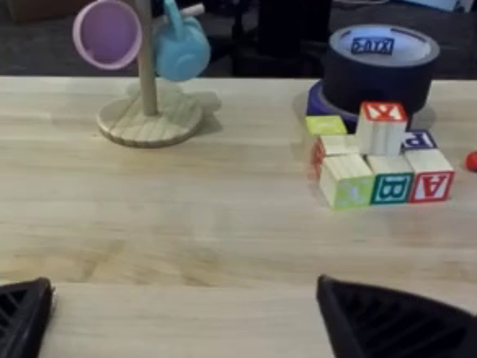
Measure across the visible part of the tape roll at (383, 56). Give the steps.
Actual size ≈ 8.7 cm
Edges: (325, 64), (431, 72)
Apparent size = √((431 - 325)² + (72 - 64)²) = 106 px
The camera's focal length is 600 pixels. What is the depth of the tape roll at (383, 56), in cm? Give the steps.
Depth = focal length · actual size / apparent size = 600 · 8.7 / 106 = 49.2 cm
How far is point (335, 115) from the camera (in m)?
0.525
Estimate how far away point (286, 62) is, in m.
1.655
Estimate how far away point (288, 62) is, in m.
1.655
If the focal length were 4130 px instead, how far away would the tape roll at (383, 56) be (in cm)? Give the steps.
Depth = focal length · actual size / apparent size = 4130 · 8.7 / 106 = 339.0 cm
